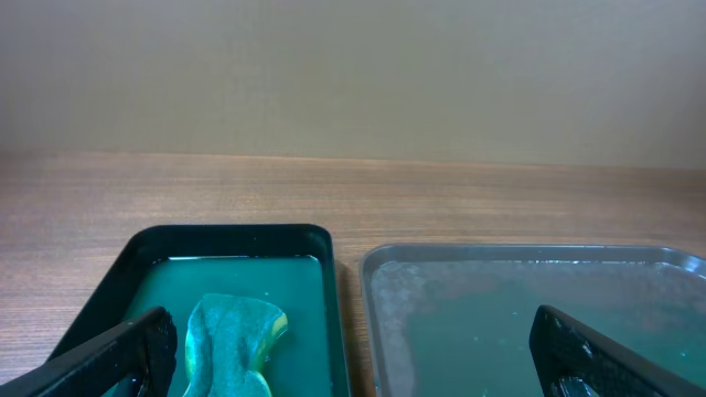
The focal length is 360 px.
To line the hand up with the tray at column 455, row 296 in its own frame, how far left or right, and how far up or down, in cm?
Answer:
To line the gripper up with the tray at column 455, row 296 in its own frame, it should move 9.8 cm to the right and 16.5 cm down.
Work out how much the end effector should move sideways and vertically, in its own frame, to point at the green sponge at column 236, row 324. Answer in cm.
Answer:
Move the gripper 8.5 cm to the left and 12.4 cm down.
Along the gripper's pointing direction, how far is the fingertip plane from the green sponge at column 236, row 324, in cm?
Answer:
Roughly 12.2 cm.
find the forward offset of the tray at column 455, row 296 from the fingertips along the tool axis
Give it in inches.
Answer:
7.9 in.
